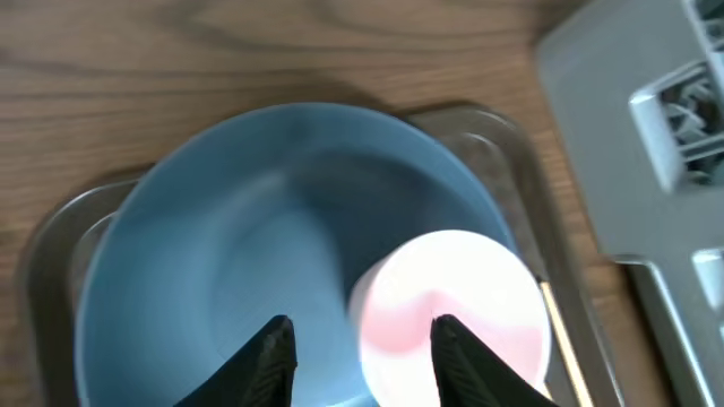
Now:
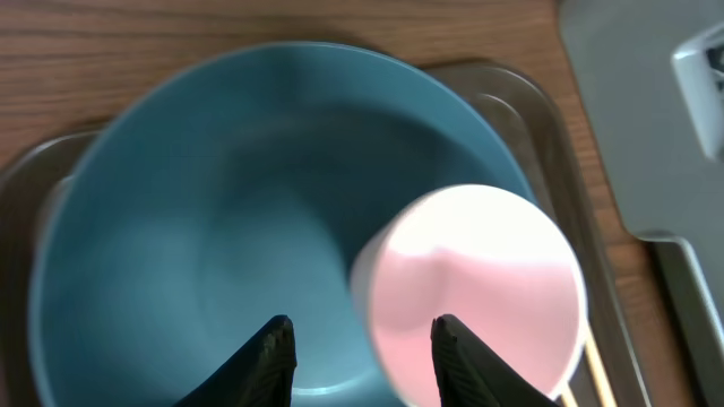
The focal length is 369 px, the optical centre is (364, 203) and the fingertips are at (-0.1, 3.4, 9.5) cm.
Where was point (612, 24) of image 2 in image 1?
[580, 69]
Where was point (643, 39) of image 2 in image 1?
[606, 84]
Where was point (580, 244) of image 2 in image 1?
[557, 267]
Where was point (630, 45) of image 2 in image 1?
[596, 89]
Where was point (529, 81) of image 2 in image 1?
[507, 122]
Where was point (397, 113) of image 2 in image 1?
[388, 159]
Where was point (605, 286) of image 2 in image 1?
[582, 305]
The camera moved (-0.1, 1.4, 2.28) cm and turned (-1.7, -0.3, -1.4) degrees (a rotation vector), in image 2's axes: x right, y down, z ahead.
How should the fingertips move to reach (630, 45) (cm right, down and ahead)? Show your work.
Same point in image 1: (596, 89)
Lens distortion: small
Corrected for the turn = (596, 89) rotated by (1.7, 0.3, 1.4) degrees = (604, 82)
Parallax in y = 82 - 45 = 37 px
Pixels from centre = 82 - 203 = -121 px
Depth = (focal length · move down - pixels from centre · move ahead) / parallax = (369 · 1.4 - (-121) · 2.28) / 37 = (516.6 - (-275.88)) / 37 = 792.48 / 37 = 21.4 cm
Right of the camera ≈ 15.6 cm
Down from the camera ≈ -9.3 cm
From the fingertips = (right, down, depth) - fingertips = (15.6, -9.3, 21.4) - (-0.1, 3.4, 9.5) = (15.7, -12.7, 11.9) cm
Would the fingertips close on that exact spot? no
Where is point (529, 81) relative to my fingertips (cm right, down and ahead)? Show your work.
Same point in image 1: (507, 122)
Lens distortion: small
Corrected for the turn = (507, 122) rotated by (1.7, 0.3, 1.4) degrees = (512, 114)
Parallax in y = 114 - 81 = 33 px
Pixels from centre = 114 - 203 = -89 px
Depth = (focal length · move down - pixels from centre · move ahead) / parallax = (369 · 1.4 - (-89) · 2.28) / 33 = (516.6 - (-202.92)) / 33 = 719.52 / 33 = 21.8 cm
Right of the camera = (x - centre x) · depth / focal length = (529 - 364) · 21.8 / 369 = 9.7 cm
Down from the camera = (y - centre y) · depth / focal length = (81 - 203) · 21.8 / 369 = -7.2 cm
From the fingertips = (right, down, depth) - fingertips = (9.7, -7.2, 21.8) - (-0.1, 3.4, 9.5) = (9.8, -10.6, 12.3) cm
Would the fingertips close on that exact spot? no
